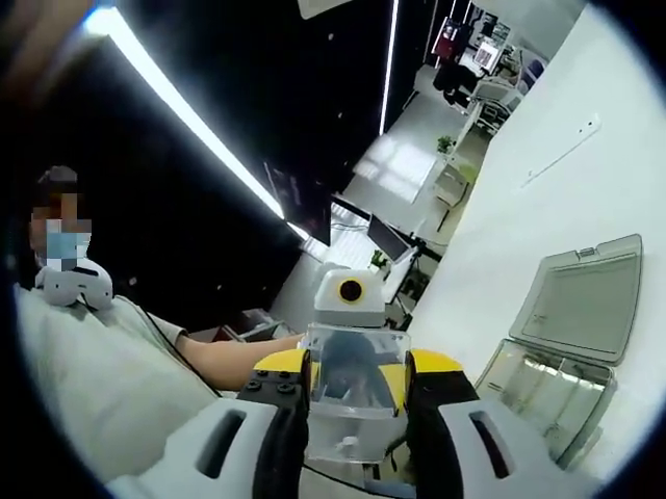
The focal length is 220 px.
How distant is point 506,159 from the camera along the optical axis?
0.588m

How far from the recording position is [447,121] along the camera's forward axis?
429.0 cm

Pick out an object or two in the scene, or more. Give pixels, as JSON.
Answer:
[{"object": "box", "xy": [562, 343]}]

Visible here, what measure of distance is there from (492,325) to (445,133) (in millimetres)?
5381

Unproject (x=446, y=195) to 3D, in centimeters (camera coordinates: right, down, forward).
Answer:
(203.9, -119.7, 421.1)

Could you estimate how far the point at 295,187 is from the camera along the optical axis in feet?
2.890

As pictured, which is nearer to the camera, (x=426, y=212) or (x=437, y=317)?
(x=437, y=317)

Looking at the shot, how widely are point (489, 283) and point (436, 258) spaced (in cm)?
68.4

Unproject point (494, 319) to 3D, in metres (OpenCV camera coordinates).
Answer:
(0.244, 0.114, 0.300)

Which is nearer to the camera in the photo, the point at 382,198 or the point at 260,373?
the point at 260,373

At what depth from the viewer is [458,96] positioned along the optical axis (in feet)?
9.224

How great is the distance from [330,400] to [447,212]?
4932 mm

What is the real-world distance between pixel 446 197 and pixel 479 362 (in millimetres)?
4562

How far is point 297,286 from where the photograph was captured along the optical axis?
14.109 ft

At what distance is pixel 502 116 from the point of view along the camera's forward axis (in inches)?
103.77

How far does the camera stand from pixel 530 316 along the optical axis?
0.629 feet

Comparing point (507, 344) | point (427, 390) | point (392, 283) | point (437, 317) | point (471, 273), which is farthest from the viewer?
point (392, 283)

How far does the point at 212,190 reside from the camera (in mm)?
2039
